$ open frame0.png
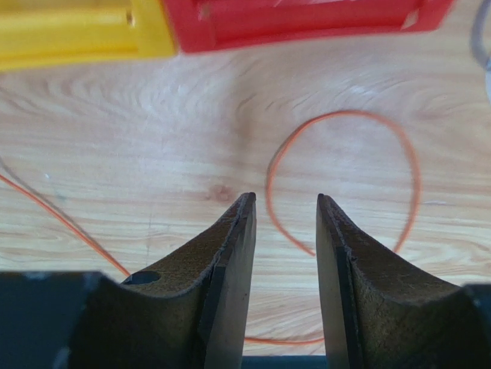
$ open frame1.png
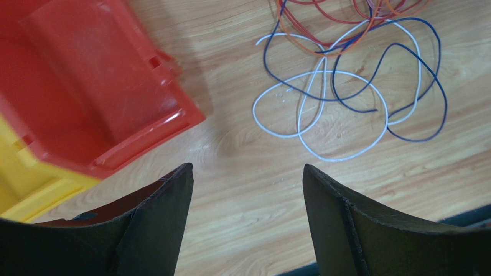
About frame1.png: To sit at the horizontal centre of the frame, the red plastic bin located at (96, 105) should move right.
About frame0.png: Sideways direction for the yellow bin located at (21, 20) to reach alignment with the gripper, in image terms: right.
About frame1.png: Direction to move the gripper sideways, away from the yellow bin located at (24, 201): right.
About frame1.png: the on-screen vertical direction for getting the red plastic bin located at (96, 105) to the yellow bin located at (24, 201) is down
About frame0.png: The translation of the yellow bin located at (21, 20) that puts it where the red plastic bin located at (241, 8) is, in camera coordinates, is 8 cm to the right, 1 cm up and 1 cm forward.
